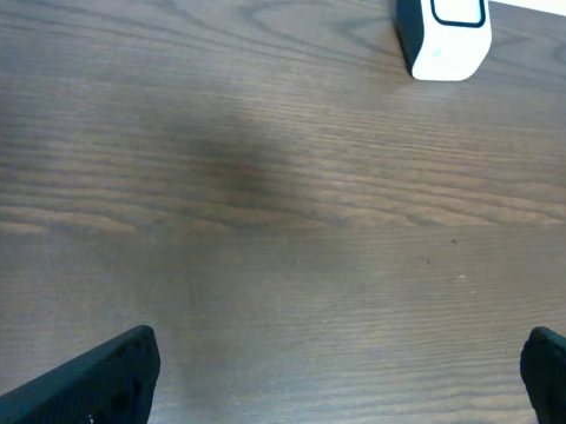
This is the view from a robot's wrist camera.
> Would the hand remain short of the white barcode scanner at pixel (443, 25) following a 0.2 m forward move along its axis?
Yes
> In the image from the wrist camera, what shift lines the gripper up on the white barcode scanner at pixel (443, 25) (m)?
Aligning the claw with the white barcode scanner at pixel (443, 25) in the end effector's frame takes 0.110 m to the right and 0.073 m up.
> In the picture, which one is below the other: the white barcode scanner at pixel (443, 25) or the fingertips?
The fingertips appear below the white barcode scanner at pixel (443, 25) in the picture.
